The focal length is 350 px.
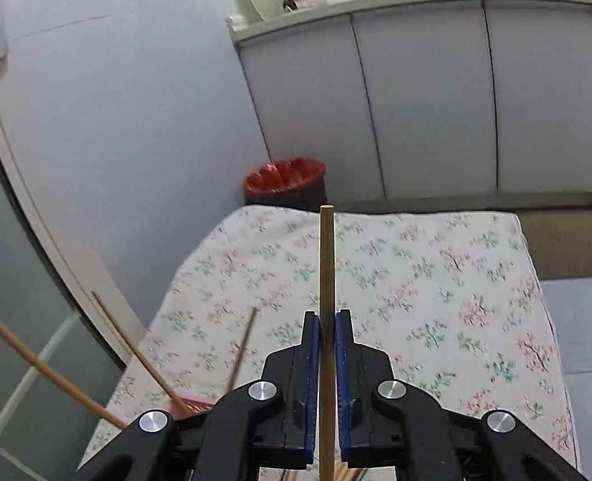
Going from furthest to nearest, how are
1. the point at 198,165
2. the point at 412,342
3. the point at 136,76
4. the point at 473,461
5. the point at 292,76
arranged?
1. the point at 292,76
2. the point at 198,165
3. the point at 136,76
4. the point at 412,342
5. the point at 473,461

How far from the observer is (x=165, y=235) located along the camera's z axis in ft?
2.64

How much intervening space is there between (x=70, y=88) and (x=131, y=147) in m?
0.21

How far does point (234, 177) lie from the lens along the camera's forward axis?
107.7cm

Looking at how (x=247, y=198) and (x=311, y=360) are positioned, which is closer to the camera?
(x=311, y=360)

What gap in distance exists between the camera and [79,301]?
0.45m

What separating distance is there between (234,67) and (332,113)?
14.49 inches

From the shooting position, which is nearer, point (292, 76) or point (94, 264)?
point (94, 264)

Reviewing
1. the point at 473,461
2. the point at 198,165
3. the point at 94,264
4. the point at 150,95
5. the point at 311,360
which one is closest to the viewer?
the point at 473,461

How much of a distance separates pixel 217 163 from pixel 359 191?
0.52 meters

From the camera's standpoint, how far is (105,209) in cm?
64.0

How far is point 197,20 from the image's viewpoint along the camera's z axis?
0.86m

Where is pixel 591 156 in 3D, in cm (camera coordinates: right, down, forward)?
(97.3, -28.2, 83.2)

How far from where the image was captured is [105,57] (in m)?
0.60

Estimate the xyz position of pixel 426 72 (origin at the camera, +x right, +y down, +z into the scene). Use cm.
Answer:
(38.3, -50.6, 91.4)

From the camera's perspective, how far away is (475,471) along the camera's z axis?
0.06 meters

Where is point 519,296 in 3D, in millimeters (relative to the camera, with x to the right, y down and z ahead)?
(310, 80, 414)

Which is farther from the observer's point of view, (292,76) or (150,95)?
(292,76)

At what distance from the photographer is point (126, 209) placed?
0.69 metres

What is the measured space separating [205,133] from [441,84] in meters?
0.71

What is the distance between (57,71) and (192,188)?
1.564ft

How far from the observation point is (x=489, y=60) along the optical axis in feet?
2.68

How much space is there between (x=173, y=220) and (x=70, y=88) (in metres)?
0.41
